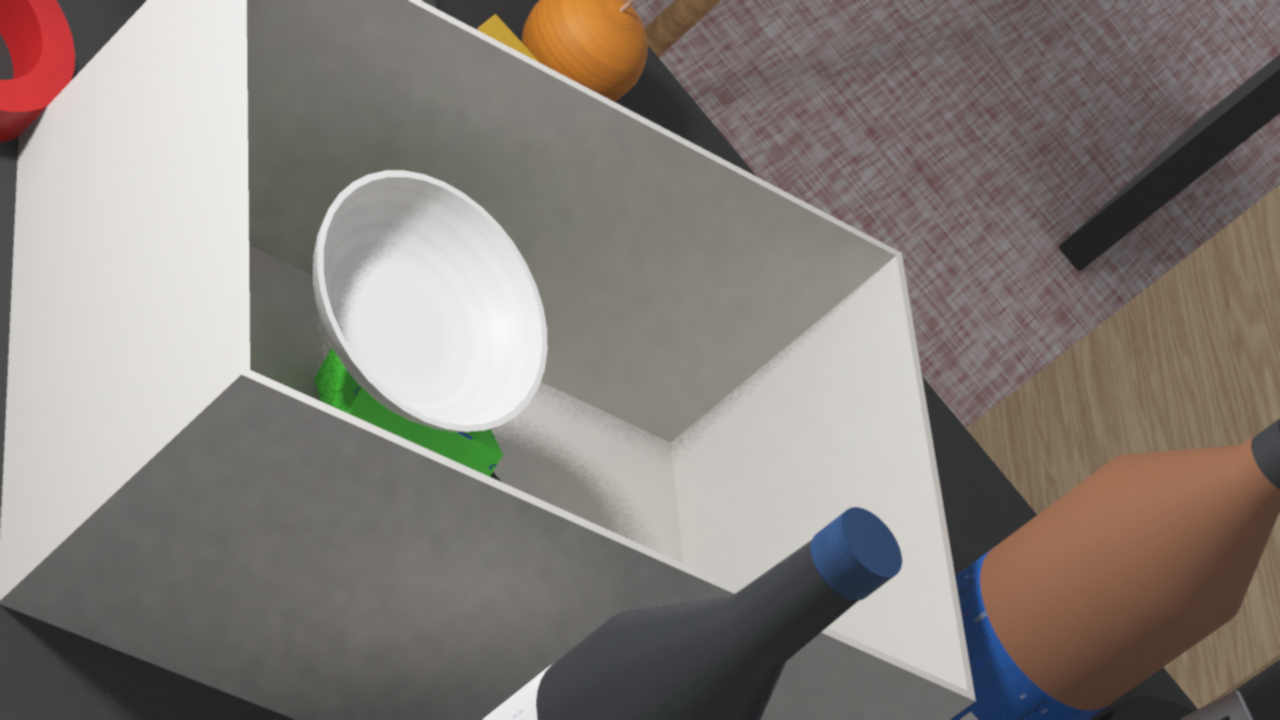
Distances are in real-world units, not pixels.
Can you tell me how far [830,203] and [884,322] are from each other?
72.70 inches

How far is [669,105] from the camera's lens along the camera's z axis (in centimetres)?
202.3

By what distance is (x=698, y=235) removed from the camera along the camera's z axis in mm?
1728

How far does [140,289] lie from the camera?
58.53 inches

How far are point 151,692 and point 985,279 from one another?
225.7 cm

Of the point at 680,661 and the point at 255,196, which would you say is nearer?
the point at 680,661

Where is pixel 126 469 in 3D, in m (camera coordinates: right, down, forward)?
(-0.199, 0.042, 1.434)

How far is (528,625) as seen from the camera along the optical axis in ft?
4.99

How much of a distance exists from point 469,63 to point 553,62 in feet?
0.94

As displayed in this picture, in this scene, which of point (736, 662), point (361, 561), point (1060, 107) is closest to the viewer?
point (736, 662)

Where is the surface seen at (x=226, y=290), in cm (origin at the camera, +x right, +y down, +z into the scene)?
(-15.9, -2.7, 142.4)

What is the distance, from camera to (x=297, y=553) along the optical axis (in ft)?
4.83

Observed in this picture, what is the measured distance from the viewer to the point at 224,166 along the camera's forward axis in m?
1.47

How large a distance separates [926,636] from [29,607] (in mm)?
395

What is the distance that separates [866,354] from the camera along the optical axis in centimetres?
173.8

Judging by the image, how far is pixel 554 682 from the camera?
4.661 ft

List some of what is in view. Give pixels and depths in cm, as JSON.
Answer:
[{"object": "bowl", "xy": [429, 303], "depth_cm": 164.4}]

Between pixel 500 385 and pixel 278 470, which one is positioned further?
pixel 500 385
